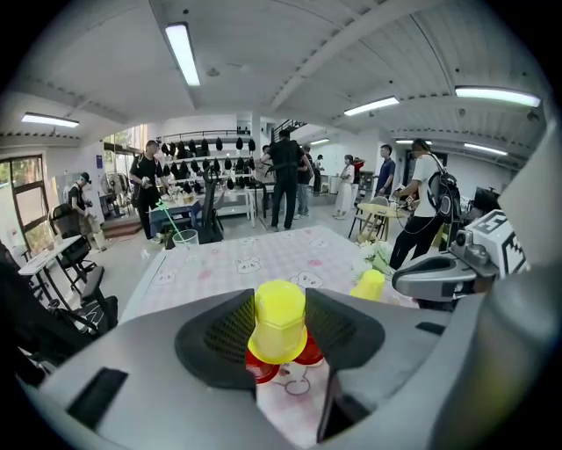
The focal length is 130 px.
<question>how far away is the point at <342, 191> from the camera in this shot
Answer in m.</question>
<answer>Somewhere near 3.121 meters.</answer>
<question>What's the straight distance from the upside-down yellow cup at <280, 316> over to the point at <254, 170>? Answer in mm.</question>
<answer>About 3061 millimeters apart.</answer>
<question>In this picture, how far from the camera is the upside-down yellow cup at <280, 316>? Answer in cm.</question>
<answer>Close to 9.3 centimeters.</answer>
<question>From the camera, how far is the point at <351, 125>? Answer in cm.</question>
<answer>Approximately 366.0 centimeters.</answer>
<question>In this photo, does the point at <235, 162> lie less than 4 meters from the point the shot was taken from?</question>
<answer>yes</answer>
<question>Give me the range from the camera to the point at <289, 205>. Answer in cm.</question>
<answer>The camera is 225.9 centimeters from the point at <289, 205>.</answer>
